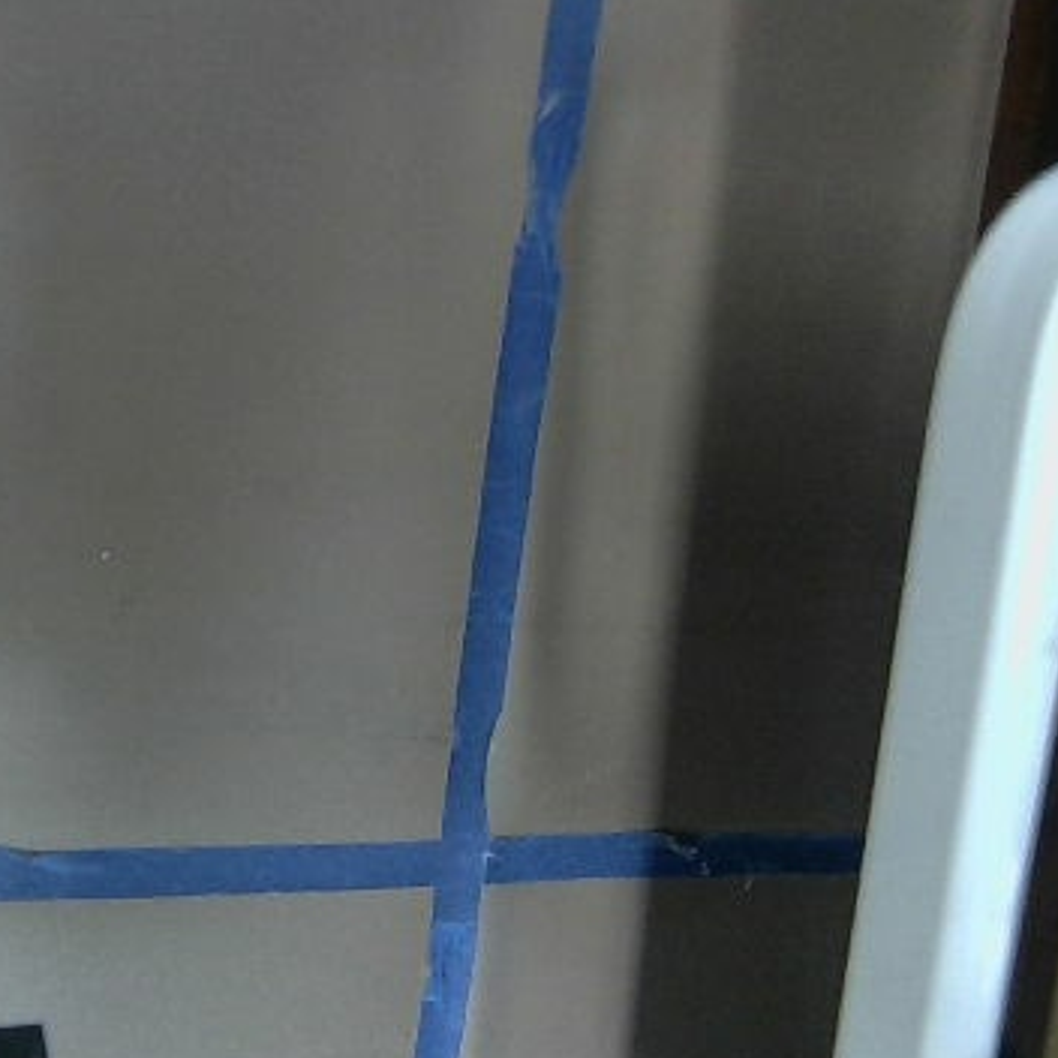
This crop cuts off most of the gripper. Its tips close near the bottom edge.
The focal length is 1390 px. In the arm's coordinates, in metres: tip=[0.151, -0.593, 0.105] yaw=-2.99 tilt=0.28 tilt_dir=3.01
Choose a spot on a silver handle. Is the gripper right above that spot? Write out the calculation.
Silver handle: pixel (960, 725)
Spot straight below the gripper: (260, 739)
Error right in the picture ≈ 0.059 m
Error up in the picture ≈ 0.035 m
Picture right, in the arm's axes = (cos(yaw), sin(yaw)) = (cos(-2.99), sin(-2.99)) = (-0.989, -0.151)
Picture up, in the arm's axes = (-sin(yaw), cos(yaw)) = (0.151, -0.989)
Move = error right × picture right + error up × picture up = 0.059 × (-0.989, -0.151) + 0.035 × (0.151, -0.989) = (-0.053, -0.044) m
Goal = tip + move = (0.151, -0.593) + (-0.053, -0.044) = (0.098, -0.637) m
Length of the move = √((-0.053)² + (-0.044)²) = 0.069 m
Lined up (within 0.02 m)? 0.069 ≥ 0.02, so no
